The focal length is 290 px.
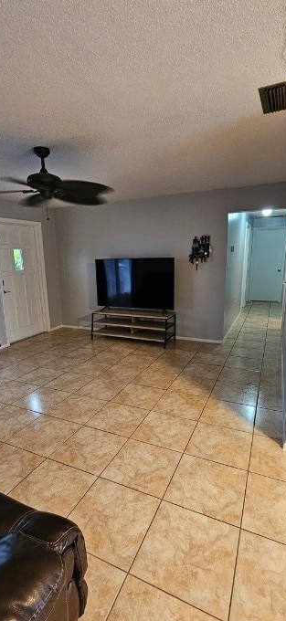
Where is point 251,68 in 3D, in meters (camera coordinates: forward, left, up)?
(1.51, -0.54, 1.19)

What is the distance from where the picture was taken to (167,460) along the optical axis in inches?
78.9

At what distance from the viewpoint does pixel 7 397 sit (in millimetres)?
2971

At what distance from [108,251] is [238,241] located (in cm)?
241

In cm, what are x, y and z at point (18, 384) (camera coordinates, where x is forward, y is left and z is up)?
(328, 141, -84)

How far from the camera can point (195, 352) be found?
4.17 m

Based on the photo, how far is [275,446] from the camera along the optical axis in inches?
84.5

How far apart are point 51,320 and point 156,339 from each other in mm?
2293

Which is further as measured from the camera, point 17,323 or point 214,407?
point 17,323

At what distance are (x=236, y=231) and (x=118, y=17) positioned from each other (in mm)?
4214

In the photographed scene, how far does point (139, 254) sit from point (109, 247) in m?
0.58

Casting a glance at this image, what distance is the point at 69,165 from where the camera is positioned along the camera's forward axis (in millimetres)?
2985

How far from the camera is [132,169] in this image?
3.16 meters

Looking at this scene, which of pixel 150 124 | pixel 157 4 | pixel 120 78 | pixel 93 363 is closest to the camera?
pixel 157 4

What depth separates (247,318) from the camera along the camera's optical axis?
6.28 m

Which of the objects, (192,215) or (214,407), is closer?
(214,407)

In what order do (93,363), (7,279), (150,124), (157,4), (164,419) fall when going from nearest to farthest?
(157,4)
(150,124)
(164,419)
(93,363)
(7,279)

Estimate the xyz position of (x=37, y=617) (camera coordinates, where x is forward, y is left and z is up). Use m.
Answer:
(0.69, 0.26, -0.75)

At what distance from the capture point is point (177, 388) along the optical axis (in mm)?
3049

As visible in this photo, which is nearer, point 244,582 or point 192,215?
point 244,582

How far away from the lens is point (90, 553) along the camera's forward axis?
54.8 inches

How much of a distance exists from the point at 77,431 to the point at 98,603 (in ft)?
4.10

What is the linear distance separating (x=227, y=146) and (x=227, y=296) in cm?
258
